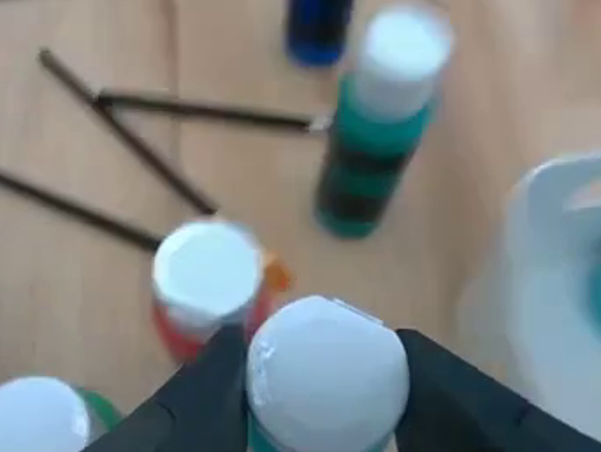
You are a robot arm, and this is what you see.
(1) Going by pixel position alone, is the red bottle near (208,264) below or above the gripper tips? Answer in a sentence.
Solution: The red bottle near (208,264) appears above the gripper tips in the camera image.
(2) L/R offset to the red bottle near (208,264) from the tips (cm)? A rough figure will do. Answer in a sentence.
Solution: For the fingers to line up with the red bottle near (208,264), the hand should shift 3 cm to the left.
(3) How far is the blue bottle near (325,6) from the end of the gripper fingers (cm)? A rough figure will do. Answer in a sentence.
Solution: Distance from the claw tips to the blue bottle near (325,6) is estimated at 21 cm.
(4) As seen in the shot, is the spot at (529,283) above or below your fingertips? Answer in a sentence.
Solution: The spot at (529,283) appears above the fingertips in the shot.
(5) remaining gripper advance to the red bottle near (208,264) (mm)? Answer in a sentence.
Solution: The axial distance from the jaws to the red bottle near (208,264) is 39 mm.
